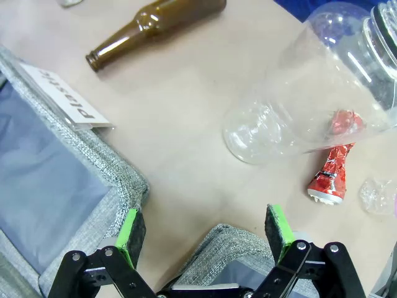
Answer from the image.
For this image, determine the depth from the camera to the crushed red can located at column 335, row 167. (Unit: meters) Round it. 0.24 m
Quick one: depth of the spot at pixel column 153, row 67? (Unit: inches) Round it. 11 in
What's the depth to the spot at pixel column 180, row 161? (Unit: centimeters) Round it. 26 cm
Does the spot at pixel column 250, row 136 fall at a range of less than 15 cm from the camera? nope
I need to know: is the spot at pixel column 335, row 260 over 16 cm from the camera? nope
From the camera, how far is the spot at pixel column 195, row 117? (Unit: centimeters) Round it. 27 cm
